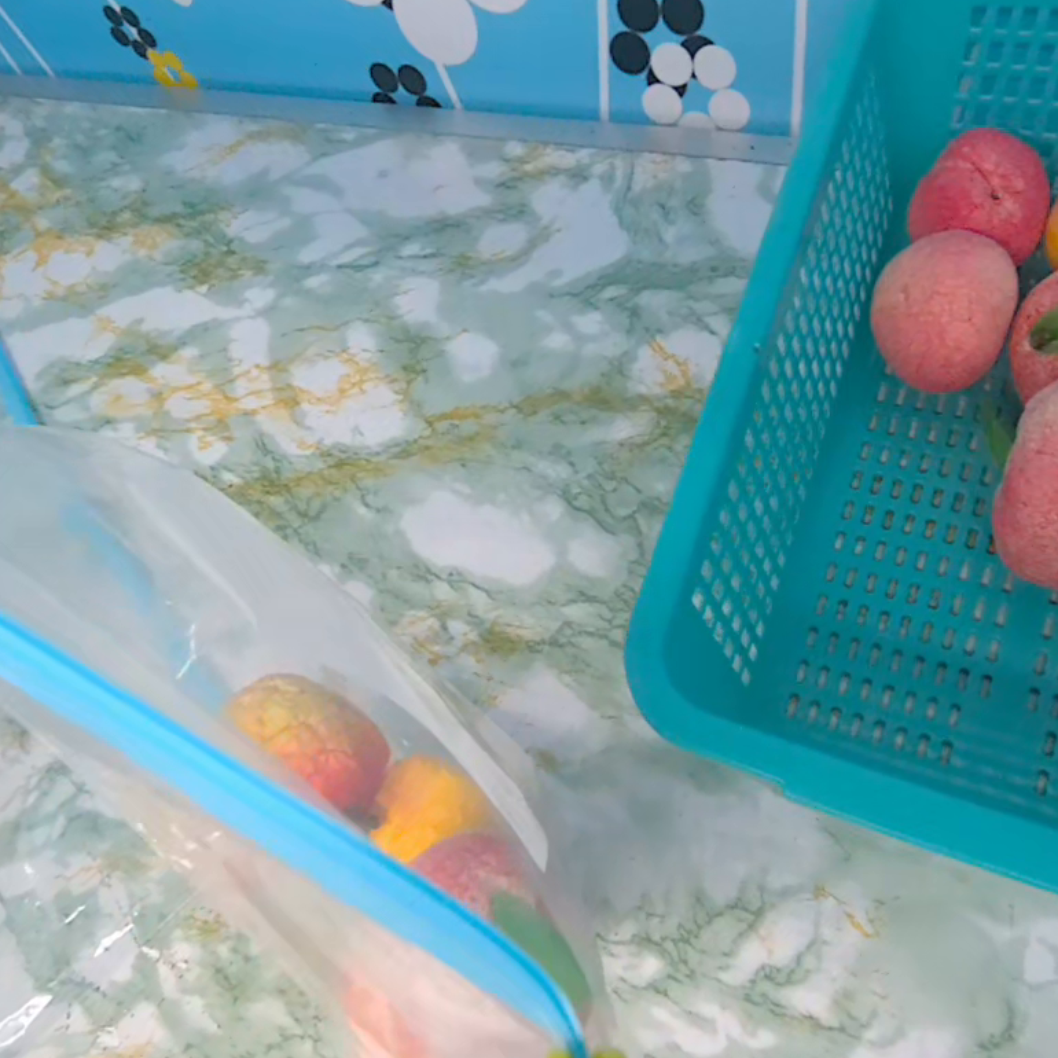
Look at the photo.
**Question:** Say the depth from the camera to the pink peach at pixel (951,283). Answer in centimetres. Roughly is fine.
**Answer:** 39 cm

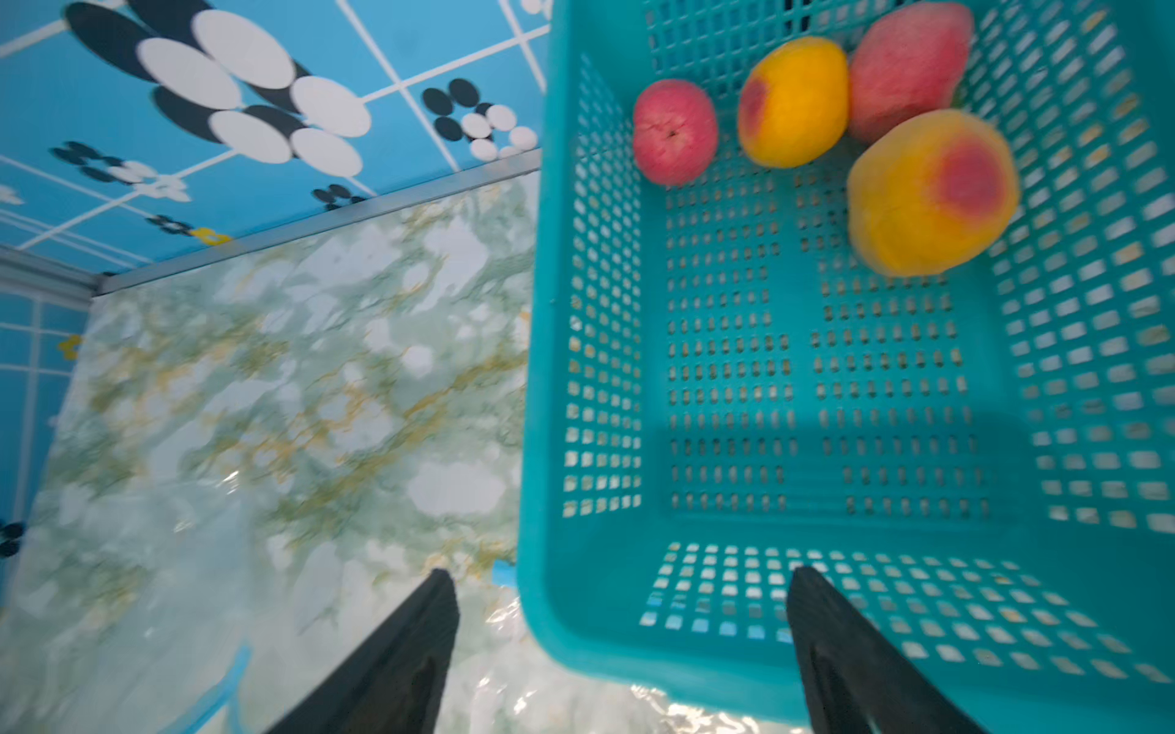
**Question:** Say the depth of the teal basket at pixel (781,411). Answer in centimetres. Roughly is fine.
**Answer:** 25 cm

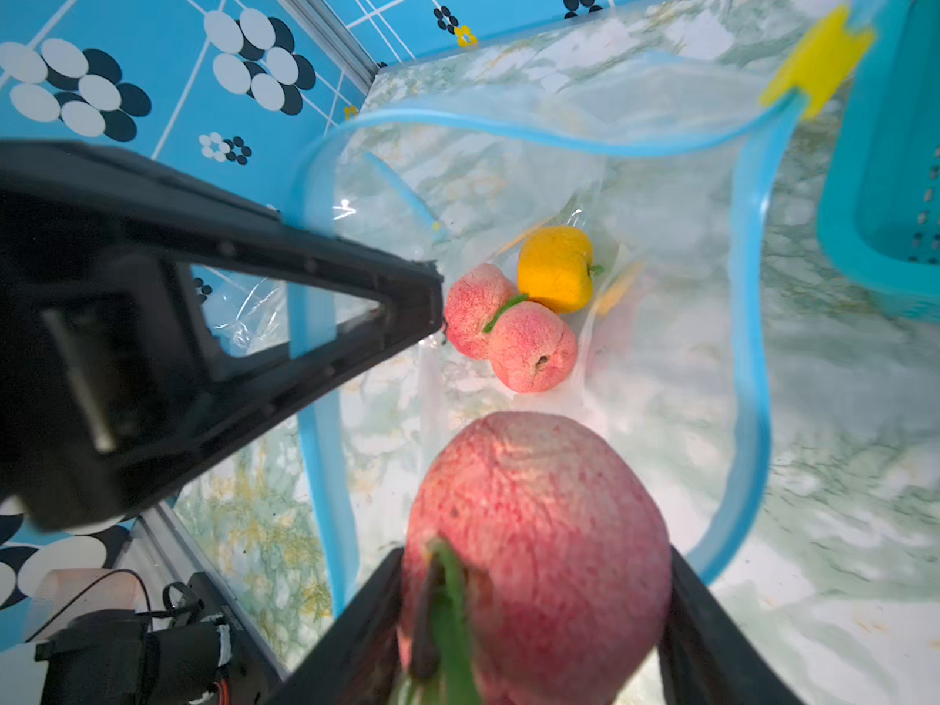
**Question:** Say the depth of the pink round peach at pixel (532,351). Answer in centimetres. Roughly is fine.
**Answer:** 28 cm

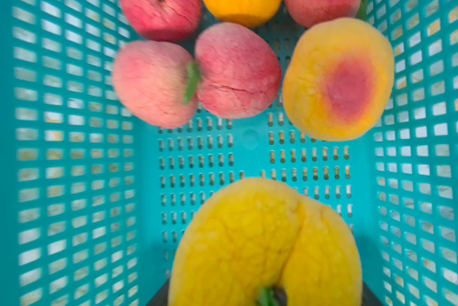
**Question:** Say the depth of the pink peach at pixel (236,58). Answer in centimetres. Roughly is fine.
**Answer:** 15 cm

